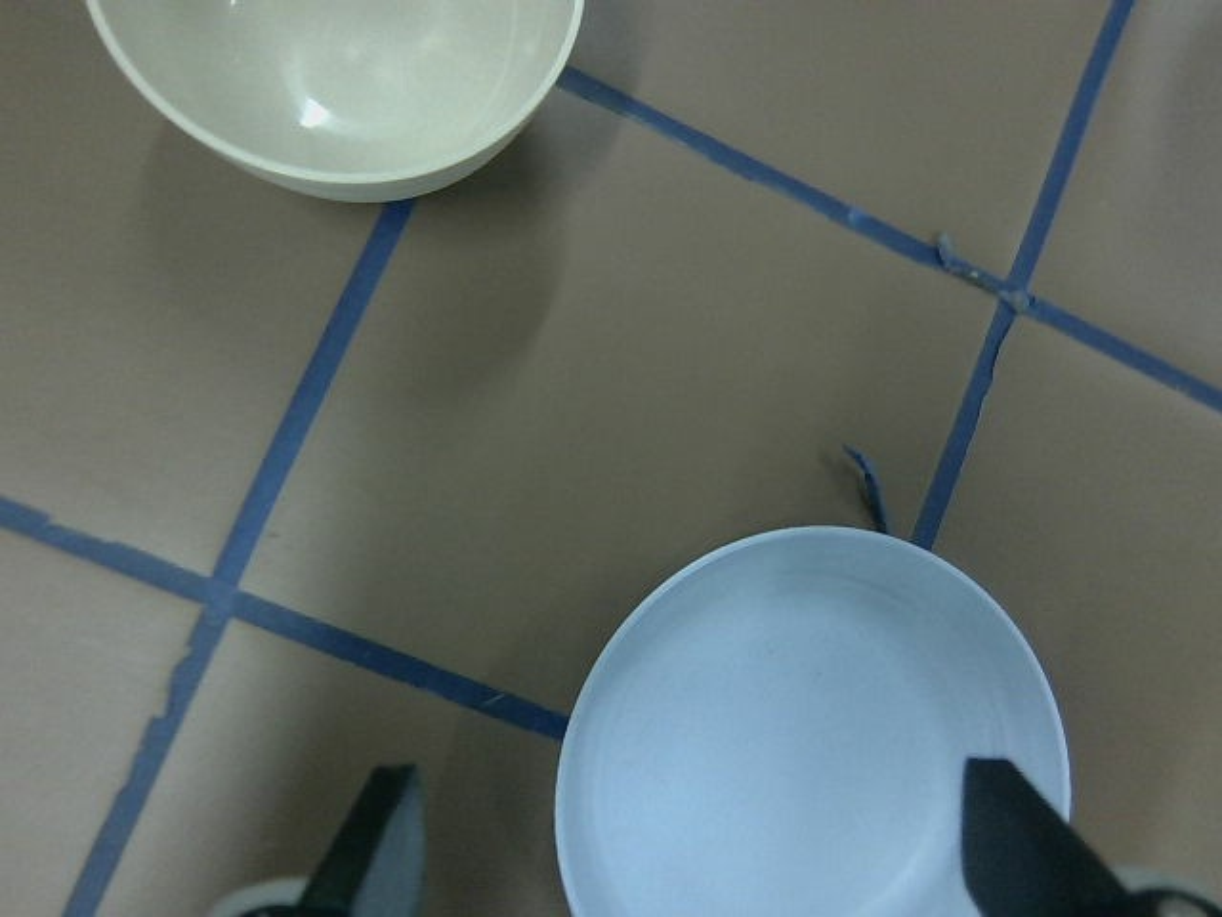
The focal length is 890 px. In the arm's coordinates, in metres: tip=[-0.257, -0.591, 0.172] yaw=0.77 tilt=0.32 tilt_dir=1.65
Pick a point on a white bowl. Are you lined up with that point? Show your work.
White bowl: at (778, 725)
Where the gripper would land: (557, 676)
Gap right in the image: about 0.087 m
Gap up in the image: about -0.022 m
Image right, in the arm's axes = (cos(yaw), sin(yaw)) = (cos(0.77), sin(0.77)) = (0.718, 0.696)
Image up, in the arm's axes = (-sin(yaw), cos(yaw)) = (-0.696, 0.718)
Move = gap right * image right + gap up * image up = 0.087 * (0.718, 0.696) + (-0.022) * (-0.696, 0.718) = (0.078, 0.045) m
Goal = tip + move = (-0.257, -0.591) + (0.078, 0.045) = (-0.179, -0.546) m
Distance to move = sqrt(0.078^2 + 0.045^2) = 0.090 m
Lined up (within 0.02 m)? 0.090 >= 0.02, so no
